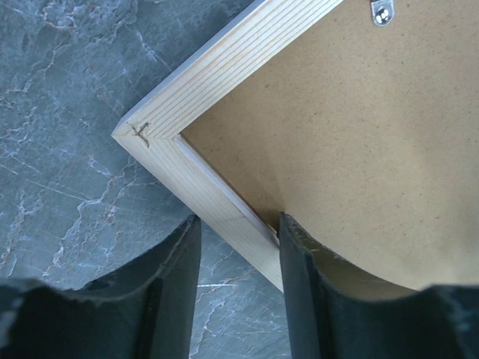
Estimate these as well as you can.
Estimate depth: the small metal clip. (Unit: inches) Answer in JSON. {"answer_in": 4.6}
Need the left-right offset of the small metal clip wrt the fingertips. (Unit: inches) Answer in JSON. Count right as positive. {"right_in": 2.0}
